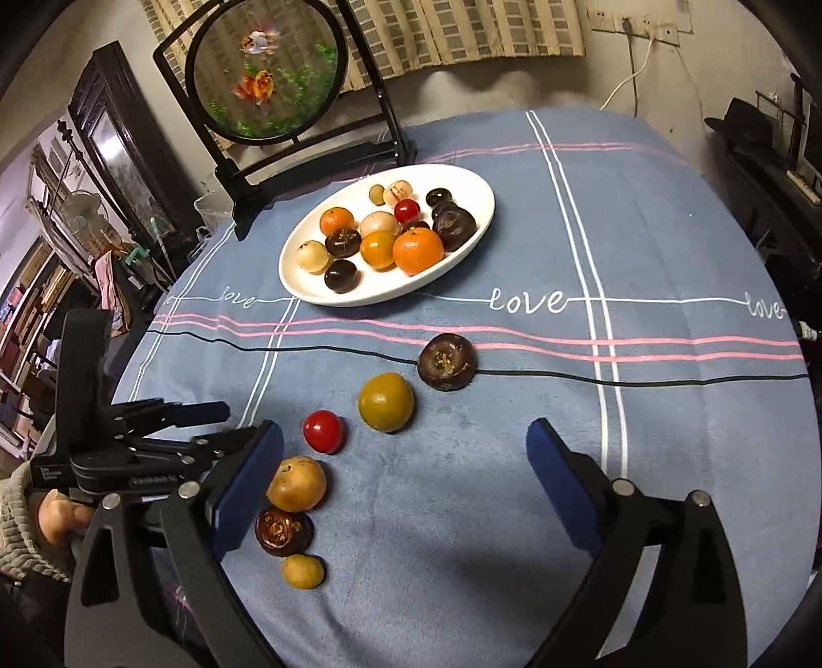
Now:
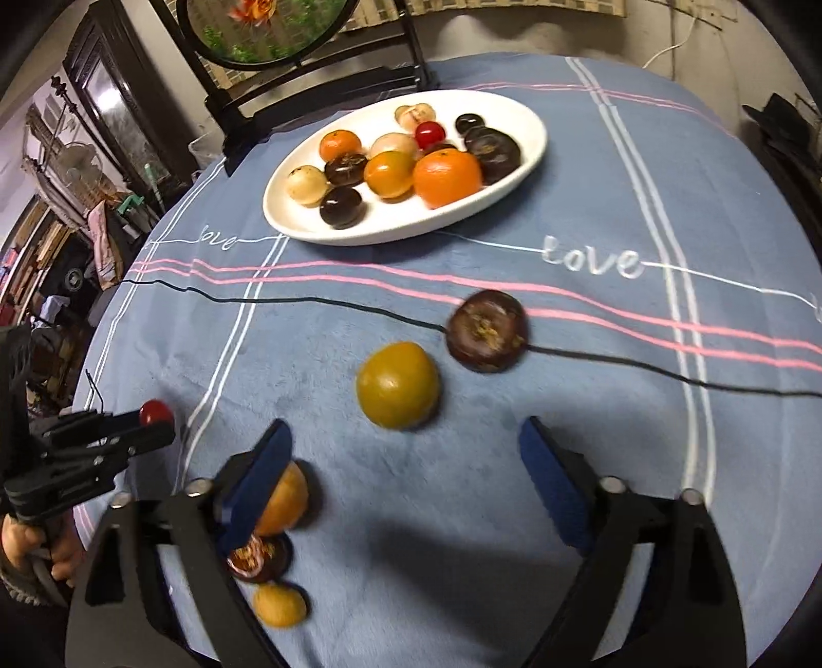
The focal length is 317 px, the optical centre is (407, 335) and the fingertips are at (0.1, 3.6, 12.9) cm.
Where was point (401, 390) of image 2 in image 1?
[386, 403]
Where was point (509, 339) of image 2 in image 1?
[460, 366]
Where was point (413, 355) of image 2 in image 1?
[395, 381]
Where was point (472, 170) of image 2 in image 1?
[436, 244]
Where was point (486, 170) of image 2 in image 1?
[447, 241]
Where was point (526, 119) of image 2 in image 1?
[481, 190]
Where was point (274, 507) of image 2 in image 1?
[301, 489]
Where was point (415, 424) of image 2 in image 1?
[399, 428]
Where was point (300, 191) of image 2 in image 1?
[308, 263]
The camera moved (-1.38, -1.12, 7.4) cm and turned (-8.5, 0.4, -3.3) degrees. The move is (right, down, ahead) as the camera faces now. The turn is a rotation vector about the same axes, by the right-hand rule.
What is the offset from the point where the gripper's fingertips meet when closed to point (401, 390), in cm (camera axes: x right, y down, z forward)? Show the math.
Same point in image 1: (386, 403)
Lens distortion: small
Without the rotation = (386, 403) rotated by (8.5, -0.4, 3.3) degrees = (382, 354)
Parallax in y = 354 - 390 = -36 px
Pixels from centre = 354 - 335 = 19 px
Depth = (focal length × move down - pixels from centre × move ahead) / parallax = (317 × (-1.12) - 19 × 7.4) / (-36) = (-355.04 - 140.6) / (-36) = -495.64 / (-36) = 13.8 cm
Right of the camera = (x - centre x) × depth / focal length = (401 - 407) × 13.8 / 317 = -0.3 cm
Down from the camera = (y - centre y) × depth / focal length = (390 - 335) × 13.8 / 317 = 2.4 cm
From the fingertips = (right, down, depth) - fingertips = (-0.3, 2.4, 13.8) - (0.1, 3.6, 12.9) = (-0.4, -1.2, 0.9) cm
If I closed now, would that point be between the fingertips? maybe
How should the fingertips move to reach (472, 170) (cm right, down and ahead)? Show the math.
Same point in image 1: (436, 244)
Lens distortion: too large to triangulate
Depth by eye ≈ 18.3 cm
Right of the camera ≈ 4.3 cm
Down from the camera ≈ -10.7 cm
From the fingertips = (right, down, depth) - fingertips = (4.3, -10.7, 18.3) - (0.1, 3.6, 12.9) = (4.2, -14.3, 5.4) cm
If I closed now, would that point be between the fingertips? no
